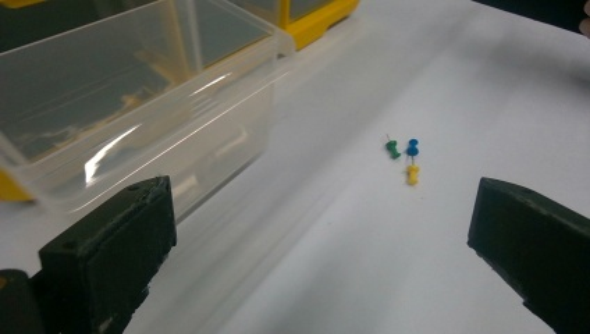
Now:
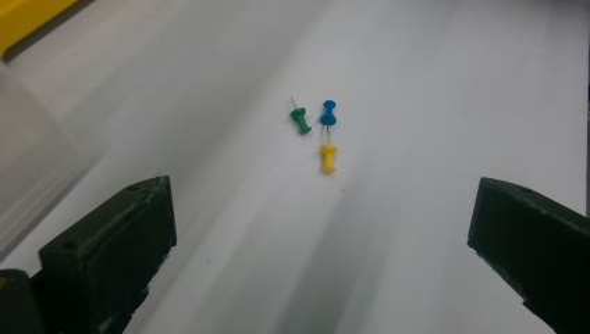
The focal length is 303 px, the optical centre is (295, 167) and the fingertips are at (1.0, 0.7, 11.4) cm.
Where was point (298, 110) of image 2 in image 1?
[391, 142]
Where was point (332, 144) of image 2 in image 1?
[416, 166]
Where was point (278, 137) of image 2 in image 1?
[375, 158]
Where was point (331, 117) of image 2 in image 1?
[415, 150]
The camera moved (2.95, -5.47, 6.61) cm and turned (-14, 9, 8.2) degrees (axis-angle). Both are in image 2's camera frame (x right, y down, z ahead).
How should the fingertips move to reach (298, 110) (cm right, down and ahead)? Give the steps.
Match in image 1: (391, 142)
Lens distortion: small
Corrected for the turn = (391, 142) rotated by (14, -9, -8.2) degrees = (335, 56)
Parallax in y = 56 − 110 = -54 px
Pixels from centre = 56 − 167 = -111 px
Depth = (focal length × move down − pixels from centre × move ahead) ÷ parallax = (303 × (-5.47) − (-111) × 6.61) ÷ (-54) = (-1657.41 − (-733.71)) ÷ (-54) = -923.7 ÷ (-54) = 17.1 cm
Right of the camera = (x − centre x) × depth ÷ focal length = (298 − 295) × 17.1 ÷ 303 = 0.2 cm
Down from the camera = (y − centre y) × depth ÷ focal length = (110 − 167) × 17.1 ÷ 303 = -3.2 cm
Offset = (right, down, depth) − fingertips = (0.2, -3.2, 17.1) − (1.0, 0.7, 11.4) = (-0.8, -3.9, 5.7) cm
Between the fingers? no
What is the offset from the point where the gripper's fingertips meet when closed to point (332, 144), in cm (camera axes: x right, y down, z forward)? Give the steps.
Match in image 1: (416, 166)
Lens distortion: small
Corrected for the turn = (416, 166) rotated by (14, -9, -8.2) degrees = (360, 78)
Parallax in y = 78 − 144 = -66 px
Pixels from centre = 78 − 167 = -89 px
Depth = (focal length × move down − pixels from centre × move ahead) ÷ parallax = (303 × (-5.47) − (-89) × 6.61) ÷ (-66) = (-1657.41 − (-588.29)) ÷ (-66) = -1069.12 ÷ (-66) = 16.2 cm
Right of the camera = (x − centre x) × depth ÷ focal length = (332 − 295) × 16.2 ÷ 303 = 2.0 cm
Down from the camera = (y − centre y) × depth ÷ focal length = (144 − 167) × 16.2 ÷ 303 = -1.2 cm
Offset = (right, down, depth) − fingertips = (2.0, -1.2, 16.2) − (1.0, 0.7, 11.4) = (1.0, -1.9, 4.8) cm
Between the fingers? no
